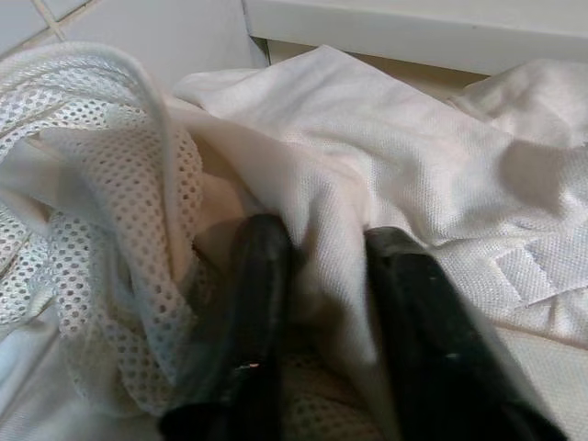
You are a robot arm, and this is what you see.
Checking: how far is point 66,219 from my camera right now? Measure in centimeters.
around 9.3 centimeters
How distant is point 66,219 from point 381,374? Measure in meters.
around 0.083 meters
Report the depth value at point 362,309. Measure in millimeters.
around 74 millimeters
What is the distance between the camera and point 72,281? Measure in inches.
around 3.6 inches
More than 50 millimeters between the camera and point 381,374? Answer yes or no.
yes
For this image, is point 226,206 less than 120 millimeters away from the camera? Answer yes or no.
yes
